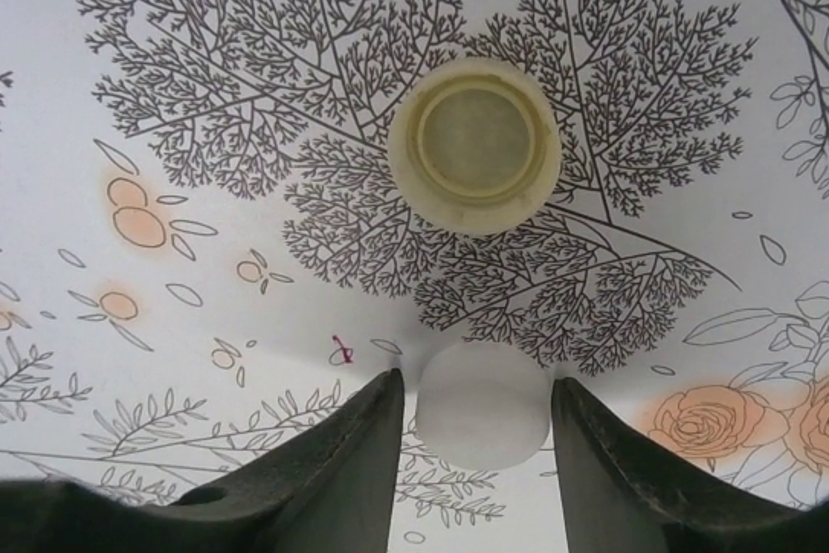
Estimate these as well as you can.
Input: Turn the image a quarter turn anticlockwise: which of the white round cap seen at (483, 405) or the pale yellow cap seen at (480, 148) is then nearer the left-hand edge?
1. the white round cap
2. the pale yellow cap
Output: 2. the pale yellow cap
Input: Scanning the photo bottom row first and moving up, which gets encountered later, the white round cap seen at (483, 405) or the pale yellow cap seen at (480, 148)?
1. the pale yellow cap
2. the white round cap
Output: 1. the pale yellow cap
